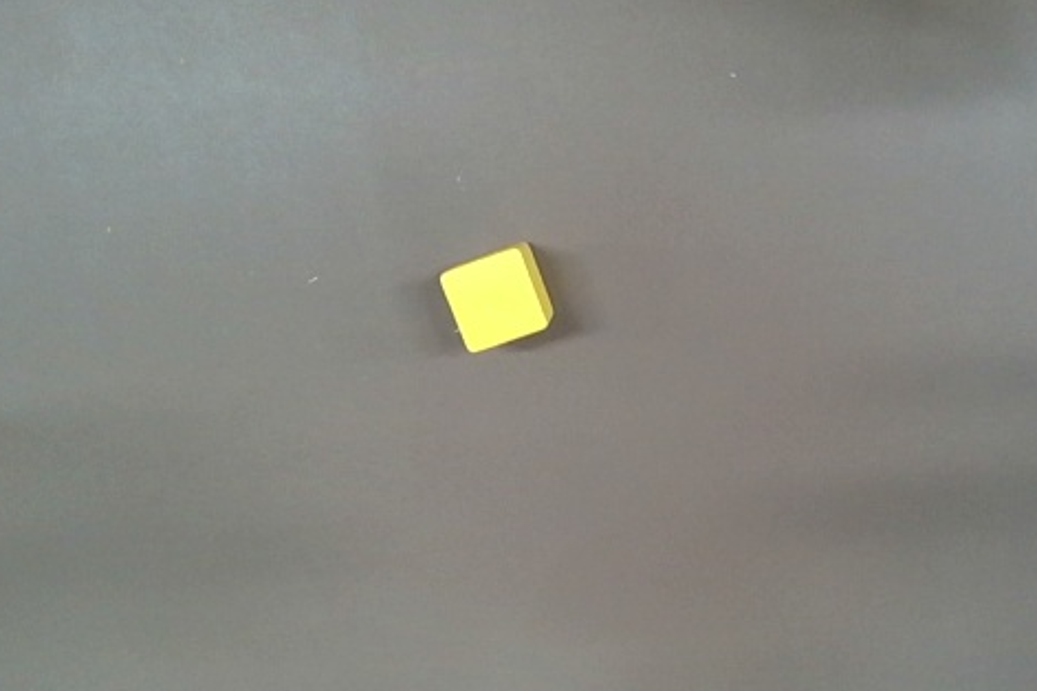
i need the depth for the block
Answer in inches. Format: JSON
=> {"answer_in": 19.3}
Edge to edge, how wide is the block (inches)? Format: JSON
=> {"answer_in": 2.3}
